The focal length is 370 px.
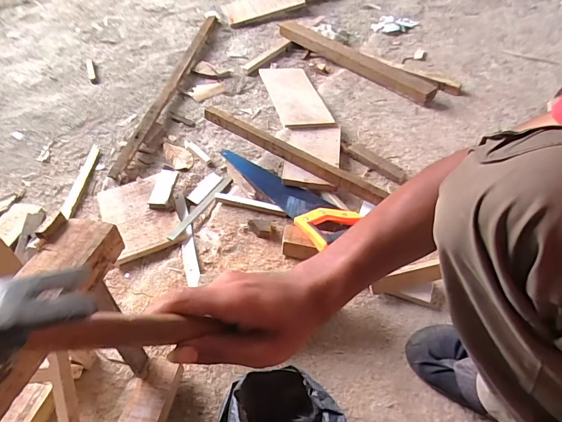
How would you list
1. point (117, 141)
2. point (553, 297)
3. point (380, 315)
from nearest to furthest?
1. point (553, 297)
2. point (380, 315)
3. point (117, 141)

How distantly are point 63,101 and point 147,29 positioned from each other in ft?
1.574

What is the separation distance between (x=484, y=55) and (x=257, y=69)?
0.719 m

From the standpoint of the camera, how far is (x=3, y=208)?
78.5 cm

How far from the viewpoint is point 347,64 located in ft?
3.648

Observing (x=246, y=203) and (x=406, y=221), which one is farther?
(x=246, y=203)

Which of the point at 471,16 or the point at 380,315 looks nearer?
the point at 380,315

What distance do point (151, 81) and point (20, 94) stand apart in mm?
385

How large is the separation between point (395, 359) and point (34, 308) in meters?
0.542

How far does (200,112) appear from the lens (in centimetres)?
102.0

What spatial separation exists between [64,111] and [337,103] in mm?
770

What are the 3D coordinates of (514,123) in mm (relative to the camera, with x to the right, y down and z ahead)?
(607, -226, 954)

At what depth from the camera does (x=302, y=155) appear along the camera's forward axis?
0.785 m

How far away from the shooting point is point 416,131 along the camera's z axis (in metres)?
0.937

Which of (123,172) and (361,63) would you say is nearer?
(123,172)

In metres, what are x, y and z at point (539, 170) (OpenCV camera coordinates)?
(0.157, -0.025, 0.224)

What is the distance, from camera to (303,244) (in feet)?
2.211

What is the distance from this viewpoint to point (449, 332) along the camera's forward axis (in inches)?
22.75

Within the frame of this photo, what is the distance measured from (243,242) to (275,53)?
0.733 meters

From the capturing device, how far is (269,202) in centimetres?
77.0

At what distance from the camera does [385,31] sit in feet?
4.161

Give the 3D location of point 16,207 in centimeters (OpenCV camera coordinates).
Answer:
(-56.8, -0.9, 79.1)

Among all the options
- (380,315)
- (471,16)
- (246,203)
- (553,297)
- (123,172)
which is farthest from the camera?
(471,16)
